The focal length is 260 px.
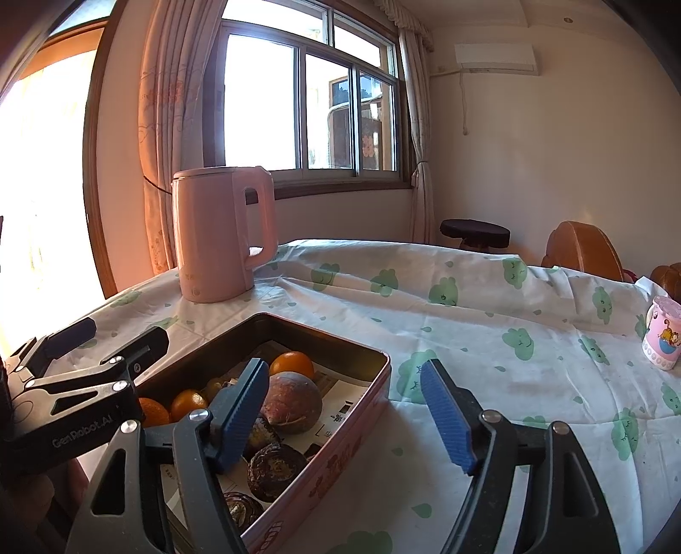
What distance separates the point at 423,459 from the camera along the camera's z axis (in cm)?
15.2

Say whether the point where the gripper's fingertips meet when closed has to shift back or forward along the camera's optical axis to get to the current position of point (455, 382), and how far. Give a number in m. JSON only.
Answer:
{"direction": "forward", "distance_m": 0.088}

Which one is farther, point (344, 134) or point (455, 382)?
point (344, 134)

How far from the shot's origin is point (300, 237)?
4.710 feet

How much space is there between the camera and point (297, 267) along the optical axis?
437 millimetres

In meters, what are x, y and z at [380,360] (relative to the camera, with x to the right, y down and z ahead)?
(0.030, 0.053, 0.202)

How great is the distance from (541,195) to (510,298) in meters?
2.199

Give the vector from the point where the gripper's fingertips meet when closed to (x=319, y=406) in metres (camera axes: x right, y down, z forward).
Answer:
(-0.018, 0.044, 0.046)

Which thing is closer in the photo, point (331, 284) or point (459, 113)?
point (331, 284)

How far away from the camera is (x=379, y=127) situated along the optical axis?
6.048ft

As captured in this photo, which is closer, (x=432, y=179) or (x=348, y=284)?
(x=348, y=284)

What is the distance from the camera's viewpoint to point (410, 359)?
9.87 inches

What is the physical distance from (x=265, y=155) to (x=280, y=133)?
175mm

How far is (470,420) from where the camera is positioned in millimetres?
70

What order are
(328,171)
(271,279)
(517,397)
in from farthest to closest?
(328,171), (271,279), (517,397)

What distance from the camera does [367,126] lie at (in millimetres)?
1734

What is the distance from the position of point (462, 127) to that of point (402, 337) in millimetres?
2517

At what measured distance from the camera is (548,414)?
6.38 inches

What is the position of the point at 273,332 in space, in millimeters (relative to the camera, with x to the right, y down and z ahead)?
(-74, 41, 270)

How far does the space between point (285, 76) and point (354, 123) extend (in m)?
0.636

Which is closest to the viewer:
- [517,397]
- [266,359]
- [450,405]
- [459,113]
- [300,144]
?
[450,405]

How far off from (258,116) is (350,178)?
781 millimetres

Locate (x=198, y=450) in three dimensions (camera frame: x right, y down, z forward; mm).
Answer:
(-41, 44, 55)

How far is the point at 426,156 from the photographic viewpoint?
2026 millimetres

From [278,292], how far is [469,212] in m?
2.333

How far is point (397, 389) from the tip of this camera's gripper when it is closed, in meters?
0.113

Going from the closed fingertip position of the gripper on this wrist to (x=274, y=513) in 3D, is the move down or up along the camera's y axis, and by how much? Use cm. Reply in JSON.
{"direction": "down", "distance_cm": 6.8}
